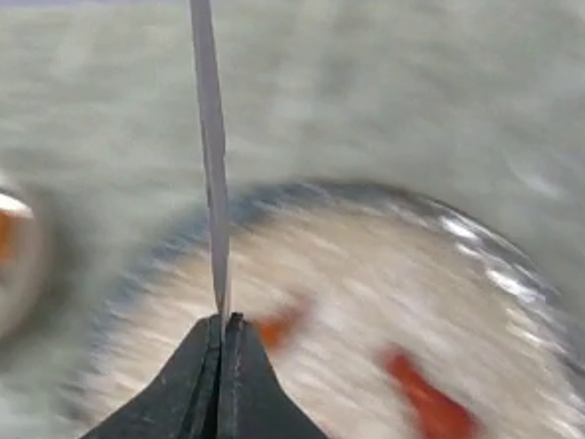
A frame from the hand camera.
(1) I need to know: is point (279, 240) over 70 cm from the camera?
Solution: no
